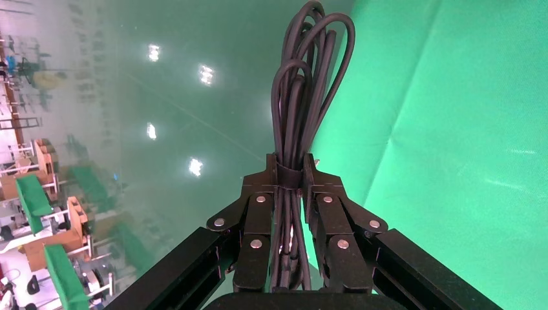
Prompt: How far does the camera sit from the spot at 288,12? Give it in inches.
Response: 17.0in.

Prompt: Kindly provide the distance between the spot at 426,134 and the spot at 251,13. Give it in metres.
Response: 0.341m.

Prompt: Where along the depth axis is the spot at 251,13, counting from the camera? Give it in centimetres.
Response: 47.8cm.

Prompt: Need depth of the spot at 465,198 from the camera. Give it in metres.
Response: 0.350m.

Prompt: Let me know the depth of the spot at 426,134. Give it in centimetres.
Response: 35.8cm.

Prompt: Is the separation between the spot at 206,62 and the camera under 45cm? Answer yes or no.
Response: No.

